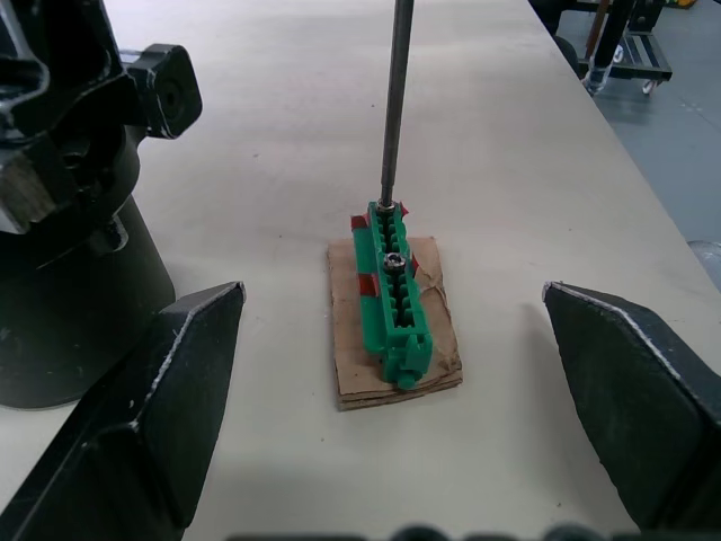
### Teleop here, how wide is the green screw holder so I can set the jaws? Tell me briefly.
Looks like 0.013 metres.

